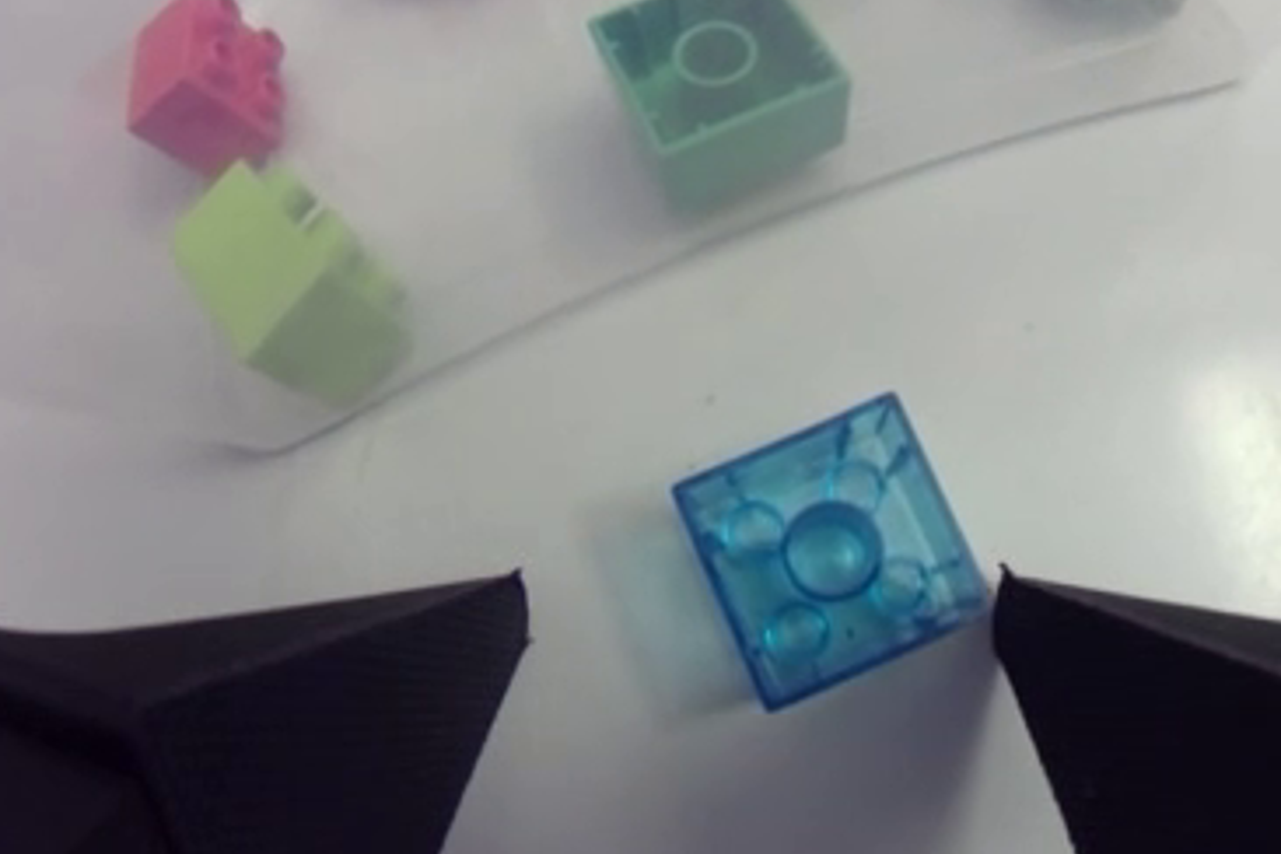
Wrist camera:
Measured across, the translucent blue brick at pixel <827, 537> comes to 3.1 centimeters.
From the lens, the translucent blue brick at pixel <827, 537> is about 9.8 centimeters away.
